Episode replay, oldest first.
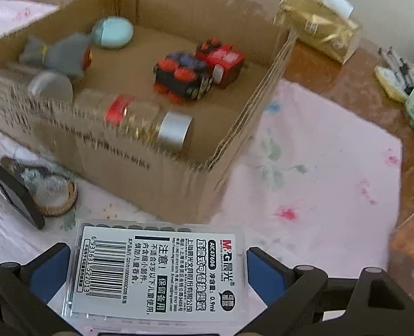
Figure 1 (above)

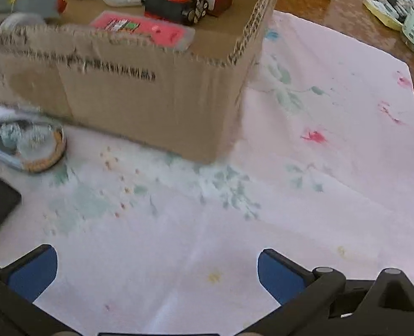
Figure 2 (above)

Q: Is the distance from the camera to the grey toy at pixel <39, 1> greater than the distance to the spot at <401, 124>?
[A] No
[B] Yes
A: A
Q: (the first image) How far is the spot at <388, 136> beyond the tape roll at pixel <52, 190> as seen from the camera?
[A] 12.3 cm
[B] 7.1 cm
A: A
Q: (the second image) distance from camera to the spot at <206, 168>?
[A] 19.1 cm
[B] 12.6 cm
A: A
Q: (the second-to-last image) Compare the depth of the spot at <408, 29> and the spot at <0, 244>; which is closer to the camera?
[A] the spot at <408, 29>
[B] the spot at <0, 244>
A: B
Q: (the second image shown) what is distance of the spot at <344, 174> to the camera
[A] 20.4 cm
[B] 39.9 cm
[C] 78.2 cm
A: A
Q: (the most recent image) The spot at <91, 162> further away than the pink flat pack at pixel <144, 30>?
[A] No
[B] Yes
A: A
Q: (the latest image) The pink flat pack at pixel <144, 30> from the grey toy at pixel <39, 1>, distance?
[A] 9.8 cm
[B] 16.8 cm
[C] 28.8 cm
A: A
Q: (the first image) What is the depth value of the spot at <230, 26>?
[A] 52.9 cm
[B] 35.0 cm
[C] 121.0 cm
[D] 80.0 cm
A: B
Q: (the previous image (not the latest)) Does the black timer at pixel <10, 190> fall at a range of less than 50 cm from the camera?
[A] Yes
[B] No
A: A
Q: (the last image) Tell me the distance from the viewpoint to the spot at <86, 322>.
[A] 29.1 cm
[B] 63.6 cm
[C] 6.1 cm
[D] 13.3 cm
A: D
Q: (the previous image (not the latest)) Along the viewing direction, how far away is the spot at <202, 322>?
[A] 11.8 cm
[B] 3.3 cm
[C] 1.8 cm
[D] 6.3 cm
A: A
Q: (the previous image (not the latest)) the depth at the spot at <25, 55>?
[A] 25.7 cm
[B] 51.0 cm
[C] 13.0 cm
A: A
